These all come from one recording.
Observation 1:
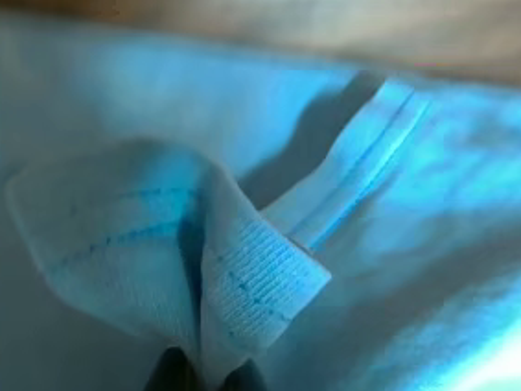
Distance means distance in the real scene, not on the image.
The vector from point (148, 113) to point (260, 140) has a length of 4.3 cm.
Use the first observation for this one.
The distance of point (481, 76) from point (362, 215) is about 7.0 cm.
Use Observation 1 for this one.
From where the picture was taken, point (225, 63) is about 21.8 cm away.
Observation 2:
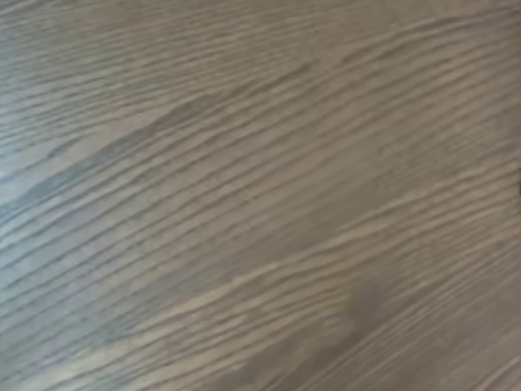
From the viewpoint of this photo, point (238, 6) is 44.1 cm away.
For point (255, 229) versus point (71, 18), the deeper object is point (255, 229).
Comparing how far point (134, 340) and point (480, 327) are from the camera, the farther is point (480, 327).
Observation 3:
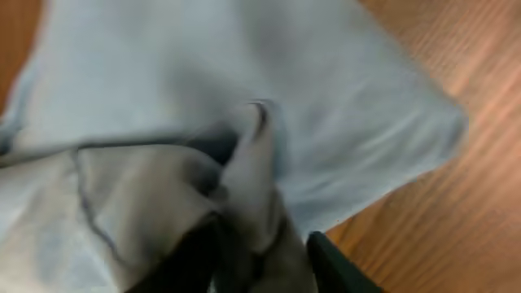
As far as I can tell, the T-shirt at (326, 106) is 12.4 cm from the camera.
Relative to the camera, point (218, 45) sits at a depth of 11.4 cm.
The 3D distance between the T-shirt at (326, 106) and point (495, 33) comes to 7.0 cm.
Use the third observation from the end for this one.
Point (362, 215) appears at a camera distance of 23.3 cm.
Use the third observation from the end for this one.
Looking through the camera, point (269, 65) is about 22.1 cm away.
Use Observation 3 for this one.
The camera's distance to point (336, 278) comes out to 6.1 cm.
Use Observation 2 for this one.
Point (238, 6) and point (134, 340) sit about 24.0 cm from each other.
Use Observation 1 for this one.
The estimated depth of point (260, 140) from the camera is 22.4 cm.
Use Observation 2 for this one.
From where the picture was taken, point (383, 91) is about 51.1 cm away.
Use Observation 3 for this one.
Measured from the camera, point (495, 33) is 10.3 cm away.
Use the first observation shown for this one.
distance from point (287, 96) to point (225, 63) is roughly 2.6 cm
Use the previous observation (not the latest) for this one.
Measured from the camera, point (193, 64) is 41.3 cm away.
